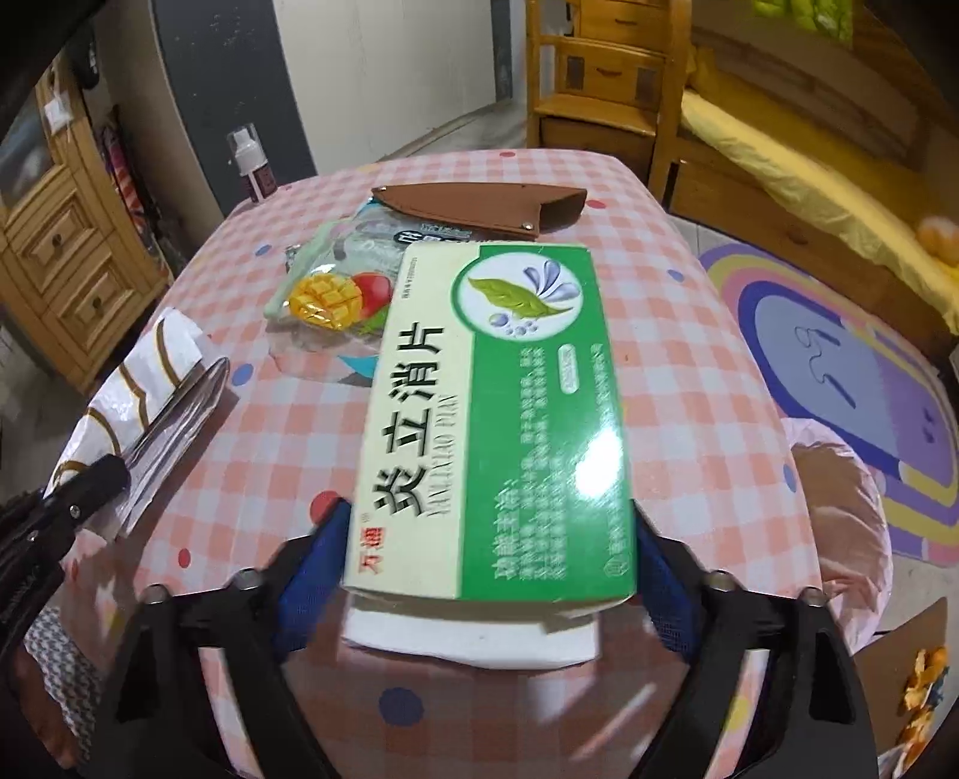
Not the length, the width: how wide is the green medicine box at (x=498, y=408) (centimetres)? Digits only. 8.0
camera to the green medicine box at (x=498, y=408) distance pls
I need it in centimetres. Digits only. 11.1
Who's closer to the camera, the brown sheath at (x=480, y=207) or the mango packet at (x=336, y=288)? mango packet
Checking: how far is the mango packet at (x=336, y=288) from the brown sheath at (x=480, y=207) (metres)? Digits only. 0.100
